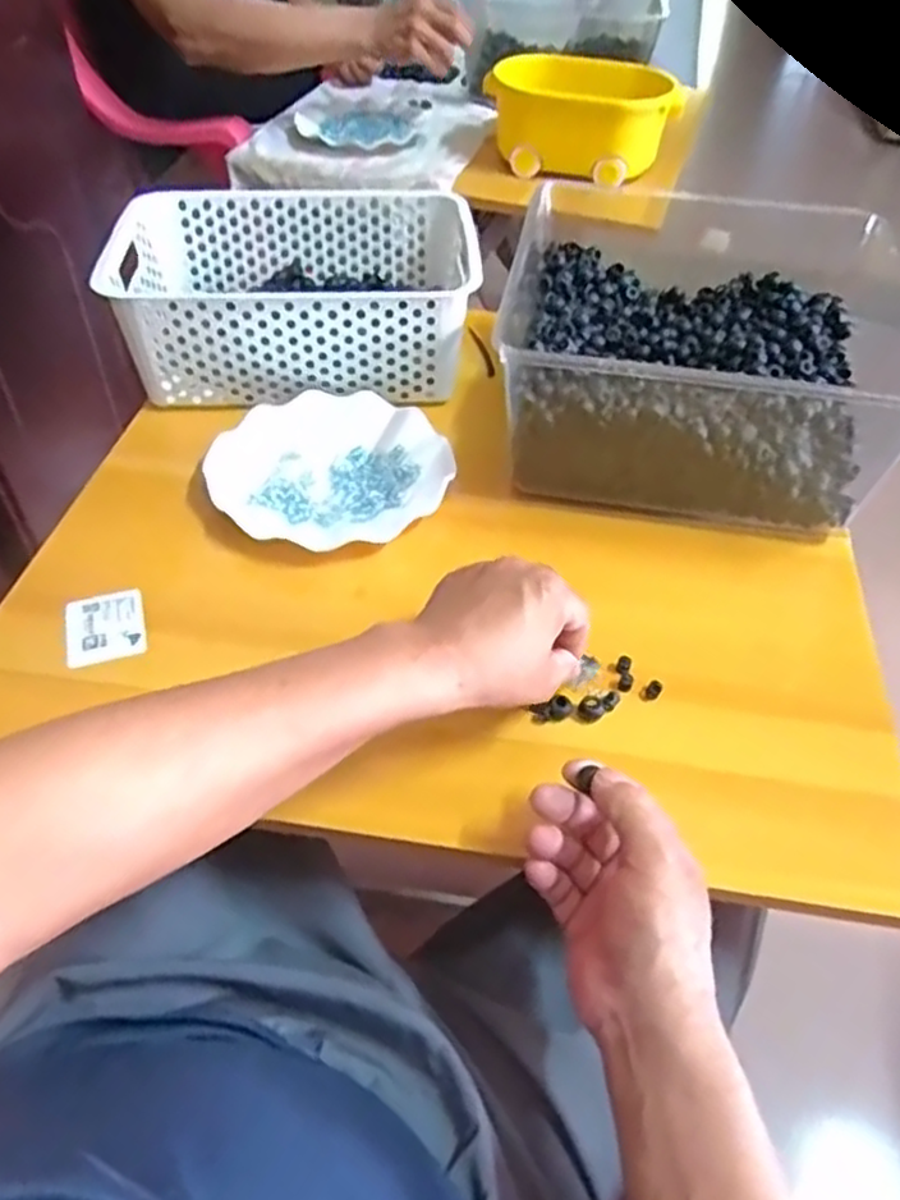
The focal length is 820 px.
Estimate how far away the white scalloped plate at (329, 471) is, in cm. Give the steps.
Edge pixels: (206, 488), (453, 451)
Actual size ≈ 20.2 cm
Size in pixels = sqrt((453 - 206)^2 + (488 - 451)^2) = 250 px
Depth = focal length * actual size / size in pixels = 820 * 20.2 / 250 = 66.3 cm
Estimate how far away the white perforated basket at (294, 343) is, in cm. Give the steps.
Edge pixels: (89, 281), (482, 281)
Actual size ≈ 35.9 cm
Size in pixels = 482 - 89 = 393 px
Depth = focal length * actual size / size in pixels = 820 * 35.9 / 393 = 74.9 cm
